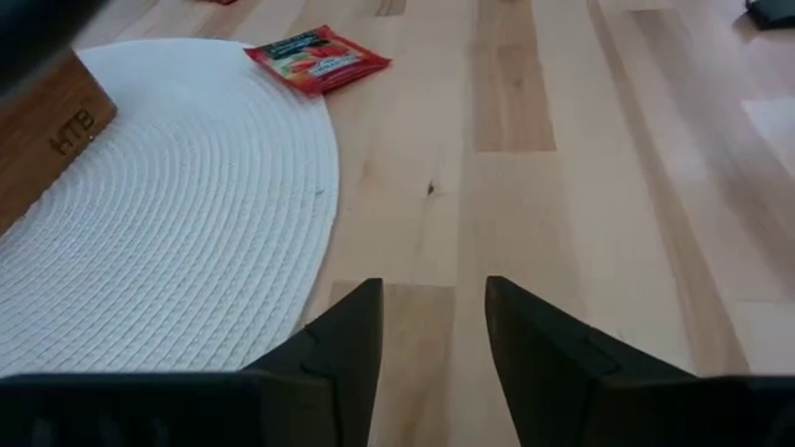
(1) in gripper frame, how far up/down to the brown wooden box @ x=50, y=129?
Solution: up by 0.032 m
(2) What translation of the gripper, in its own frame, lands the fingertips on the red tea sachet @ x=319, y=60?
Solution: left by 0.061 m / up by 0.068 m / forward by 0.175 m
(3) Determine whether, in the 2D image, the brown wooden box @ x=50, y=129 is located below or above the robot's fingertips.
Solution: above
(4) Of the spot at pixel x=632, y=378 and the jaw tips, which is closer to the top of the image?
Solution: the jaw tips
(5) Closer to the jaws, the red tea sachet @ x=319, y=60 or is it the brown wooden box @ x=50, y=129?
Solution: red tea sachet
